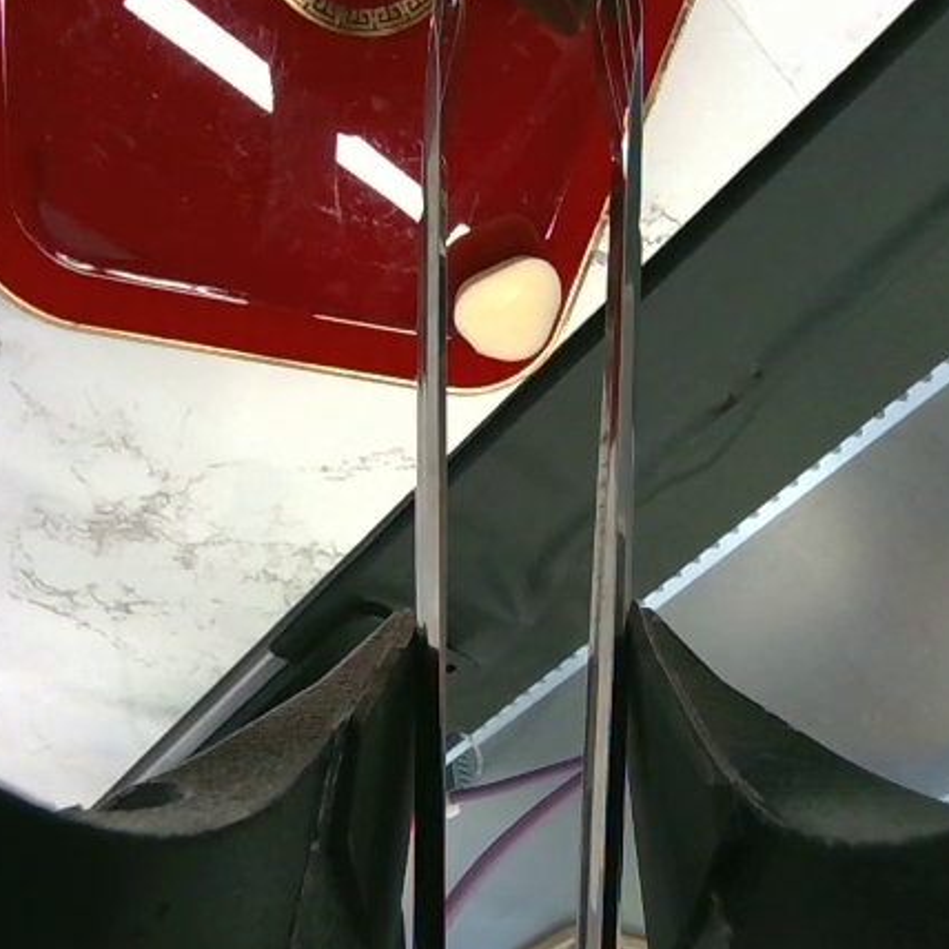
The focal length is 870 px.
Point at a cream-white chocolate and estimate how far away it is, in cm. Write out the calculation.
Position in the image: (508, 302)
Edge pixels: (507, 260), (507, 360)
Span in the image = 360 - 260 = 100 px
Physical span ≈ 3.1 cm
Distance = focal length * physical span / span in the image = 870 * 3.1 / 100 = 27.0 cm
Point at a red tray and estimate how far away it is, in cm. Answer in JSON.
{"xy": [189, 147], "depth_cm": 23.5}
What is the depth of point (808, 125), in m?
0.265
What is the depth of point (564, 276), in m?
0.264
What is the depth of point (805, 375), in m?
0.326
